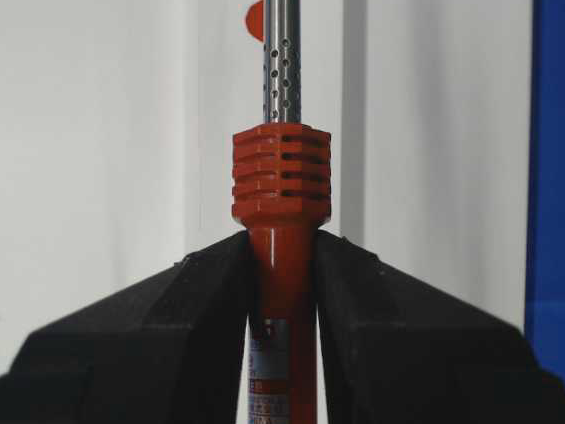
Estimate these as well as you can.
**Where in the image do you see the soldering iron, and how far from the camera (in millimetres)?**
[281, 182], 146 mm

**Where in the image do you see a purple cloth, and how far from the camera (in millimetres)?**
not in this picture

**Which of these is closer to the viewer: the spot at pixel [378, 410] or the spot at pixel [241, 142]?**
the spot at pixel [378, 410]

